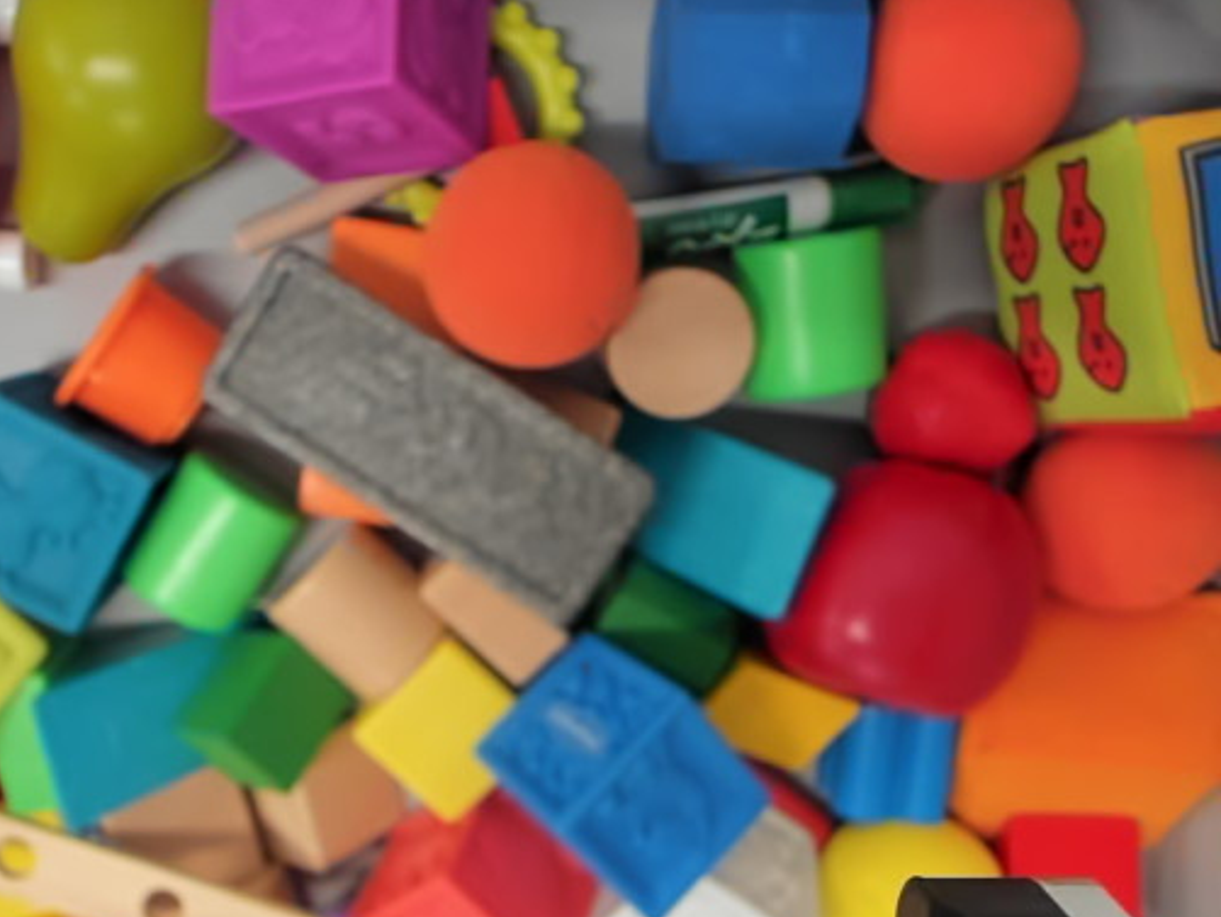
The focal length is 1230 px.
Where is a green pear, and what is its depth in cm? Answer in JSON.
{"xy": [103, 105], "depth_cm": 32.8}
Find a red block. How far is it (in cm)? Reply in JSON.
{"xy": [480, 893], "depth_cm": 37.8}
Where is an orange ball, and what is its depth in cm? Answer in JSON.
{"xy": [529, 251], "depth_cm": 32.0}
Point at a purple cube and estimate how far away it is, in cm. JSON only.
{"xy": [358, 66], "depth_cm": 30.3}
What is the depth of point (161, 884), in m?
0.388
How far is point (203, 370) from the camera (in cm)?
36.5
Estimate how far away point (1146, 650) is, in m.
0.389
